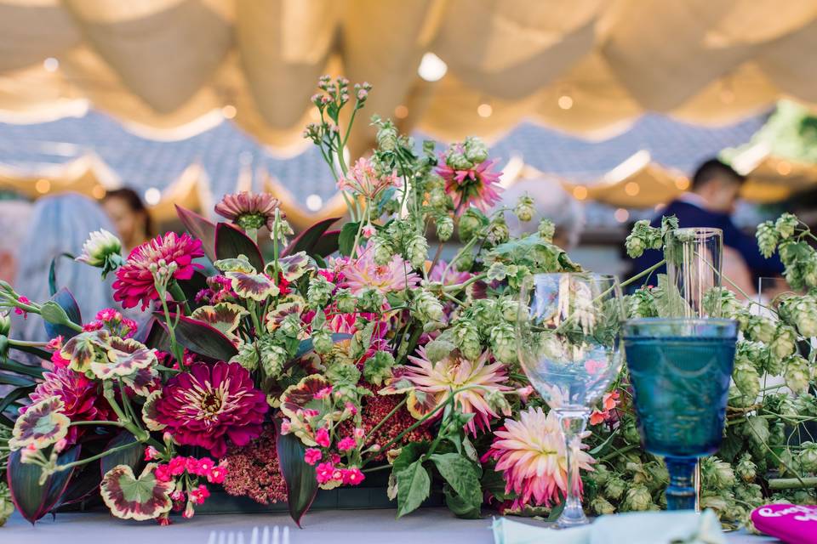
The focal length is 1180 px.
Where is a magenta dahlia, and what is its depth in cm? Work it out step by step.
Pixel: (212, 407)
Endpoints: (155, 405), (266, 409)
Span in pixels = √((266 − 155)² + (409 − 405)²) = 111 px
Physical span ≈ 10.1 cm
Distance from the camera = focal length × physical span ÷ span in pixels = 1180 × 10.1 ÷ 111 = 107.4 cm
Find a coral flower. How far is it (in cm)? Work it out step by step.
Pixel: (448, 380)
Endpoints: (390, 380), (509, 390)
Span in pixels = √((509 − 390)² + (390 − 380)²) = 119 px
Physical span ≈ 11.1 cm
Distance from the camera = focal length × physical span ÷ span in pixels = 1180 × 11.1 ÷ 119 = 110.1 cm
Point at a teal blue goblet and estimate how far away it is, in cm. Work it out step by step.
Pixel: (680, 393)
Endpoints: (680, 318), (682, 508)
Span in pixels = √((682 − 680)² + (508 − 318)²) = 190 px
Physical span ≈ 14.9 cm
Distance from the camera = focal length × physical span ÷ span in pixels = 1180 × 14.9 ÷ 190 = 92.5 cm
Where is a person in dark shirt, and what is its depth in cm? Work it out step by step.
Pixel: (714, 215)
Endpoints: (682, 195), (782, 269)
Span in pixels = √((782 − 682)² + (269 − 195)²) = 124 px
Physical span ≈ 38.0 cm
Distance from the camera = focal length × physical span ÷ span in pixels = 1180 × 38.0 ÷ 124 = 361.6 cm
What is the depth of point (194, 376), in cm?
108.7
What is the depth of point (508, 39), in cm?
311.4
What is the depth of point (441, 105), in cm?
395.3
